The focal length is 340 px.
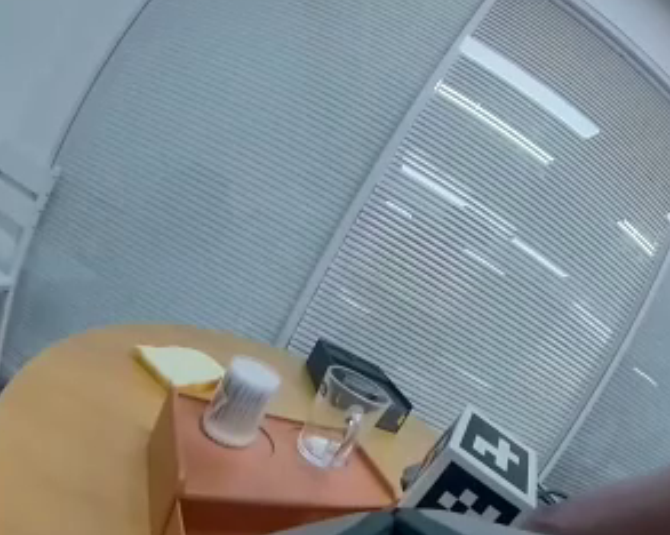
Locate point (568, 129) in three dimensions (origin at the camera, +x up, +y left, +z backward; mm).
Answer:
(514, -782, -1028)

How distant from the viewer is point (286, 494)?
0.882 feet

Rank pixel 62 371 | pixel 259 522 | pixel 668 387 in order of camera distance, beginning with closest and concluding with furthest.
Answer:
pixel 259 522 → pixel 62 371 → pixel 668 387

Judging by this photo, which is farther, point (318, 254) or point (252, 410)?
point (318, 254)

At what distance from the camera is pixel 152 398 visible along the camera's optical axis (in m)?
0.422

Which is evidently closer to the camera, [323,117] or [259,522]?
[259,522]

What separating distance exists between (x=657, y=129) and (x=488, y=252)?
0.927 m

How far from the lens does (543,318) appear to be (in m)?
1.016

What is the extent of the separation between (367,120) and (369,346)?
28.07 inches

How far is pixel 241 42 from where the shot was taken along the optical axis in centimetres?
110.6

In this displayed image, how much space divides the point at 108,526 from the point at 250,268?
897mm

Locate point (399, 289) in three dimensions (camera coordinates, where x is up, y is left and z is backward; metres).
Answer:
(-0.065, -0.196, -1.049)

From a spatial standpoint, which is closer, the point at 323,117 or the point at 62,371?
the point at 62,371

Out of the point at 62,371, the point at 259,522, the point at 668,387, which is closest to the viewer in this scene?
the point at 259,522

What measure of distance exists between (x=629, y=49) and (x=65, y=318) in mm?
2358

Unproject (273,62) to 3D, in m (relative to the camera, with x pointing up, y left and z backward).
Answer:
(0.675, 0.211, -1.097)

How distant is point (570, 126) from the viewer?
102.8cm

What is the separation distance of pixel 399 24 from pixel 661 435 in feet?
6.300

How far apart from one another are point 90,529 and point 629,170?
1612 millimetres

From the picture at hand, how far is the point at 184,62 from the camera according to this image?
111.4 centimetres

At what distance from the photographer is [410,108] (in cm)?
105.8

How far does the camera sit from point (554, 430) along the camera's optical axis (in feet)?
3.279

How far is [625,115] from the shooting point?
101.6 cm
